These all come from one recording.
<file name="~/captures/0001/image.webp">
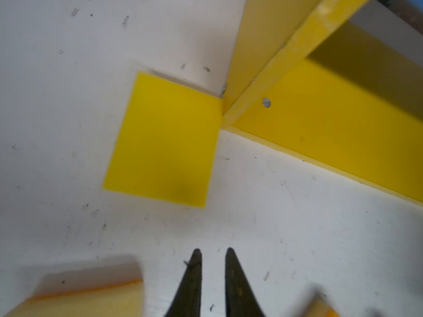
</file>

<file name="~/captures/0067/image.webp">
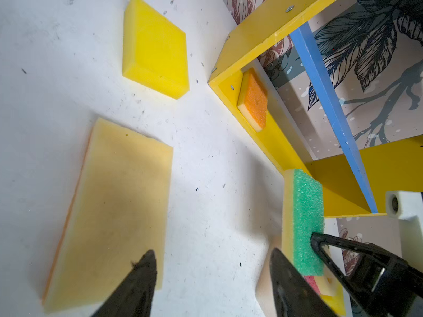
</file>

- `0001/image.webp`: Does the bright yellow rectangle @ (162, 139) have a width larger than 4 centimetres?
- Yes.
